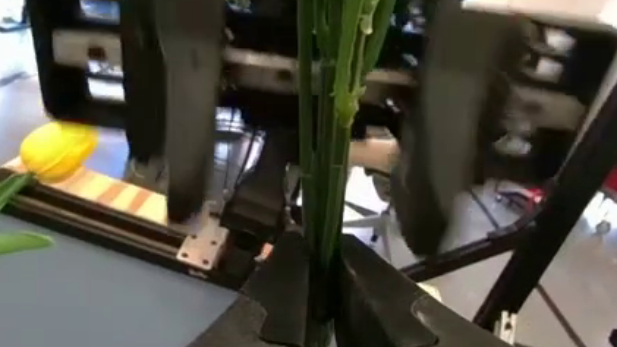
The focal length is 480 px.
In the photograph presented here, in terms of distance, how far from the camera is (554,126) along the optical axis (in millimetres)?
166

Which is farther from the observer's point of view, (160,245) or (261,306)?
(160,245)

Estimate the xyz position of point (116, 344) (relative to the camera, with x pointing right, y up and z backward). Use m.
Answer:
(-0.213, -0.190, -0.508)

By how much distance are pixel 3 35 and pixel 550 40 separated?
471.3cm

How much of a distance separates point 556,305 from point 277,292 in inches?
135.81

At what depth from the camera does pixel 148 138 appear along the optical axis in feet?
0.496

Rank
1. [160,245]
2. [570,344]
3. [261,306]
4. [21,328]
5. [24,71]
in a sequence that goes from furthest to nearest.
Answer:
[24,71], [570,344], [160,245], [21,328], [261,306]

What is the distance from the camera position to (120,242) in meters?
0.653

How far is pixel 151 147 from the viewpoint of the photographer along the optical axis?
0.495 ft

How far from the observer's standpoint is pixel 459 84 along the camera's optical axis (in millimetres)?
129

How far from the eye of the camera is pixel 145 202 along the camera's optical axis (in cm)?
77.0

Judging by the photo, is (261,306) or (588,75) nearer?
(261,306)

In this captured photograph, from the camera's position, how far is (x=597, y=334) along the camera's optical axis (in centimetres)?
288.7

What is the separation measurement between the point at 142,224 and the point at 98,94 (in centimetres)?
57.7

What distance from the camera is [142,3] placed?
13.5 centimetres

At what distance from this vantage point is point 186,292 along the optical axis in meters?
0.628

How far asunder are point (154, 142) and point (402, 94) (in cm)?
8.3

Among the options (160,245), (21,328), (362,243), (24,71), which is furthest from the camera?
(24,71)

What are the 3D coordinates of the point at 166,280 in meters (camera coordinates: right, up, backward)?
(-0.195, -0.146, -0.634)

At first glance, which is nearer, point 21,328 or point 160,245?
point 21,328

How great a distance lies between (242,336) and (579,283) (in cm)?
398.6

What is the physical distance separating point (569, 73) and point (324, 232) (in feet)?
0.371

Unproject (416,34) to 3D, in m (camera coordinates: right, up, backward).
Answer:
(0.034, 0.045, -0.155)
